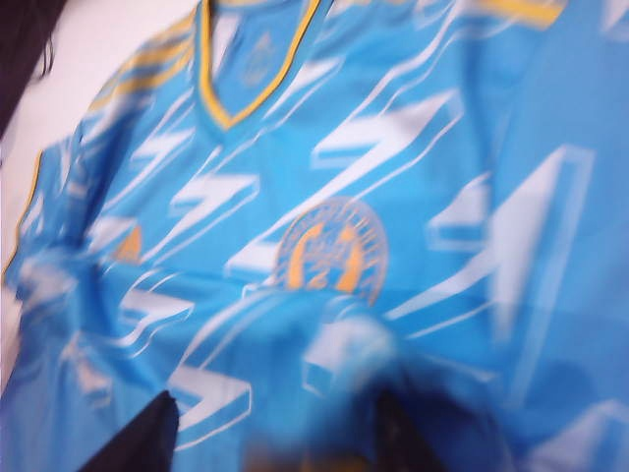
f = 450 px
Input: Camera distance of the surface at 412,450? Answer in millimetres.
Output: approximately 79 millimetres
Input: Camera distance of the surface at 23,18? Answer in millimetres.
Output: approximately 678 millimetres
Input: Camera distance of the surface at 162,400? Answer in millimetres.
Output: approximately 94 millimetres
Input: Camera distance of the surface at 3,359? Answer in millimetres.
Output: approximately 439 millimetres
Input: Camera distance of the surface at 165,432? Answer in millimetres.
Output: approximately 97 millimetres
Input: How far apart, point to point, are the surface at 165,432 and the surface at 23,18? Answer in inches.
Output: approximately 31.8 inches
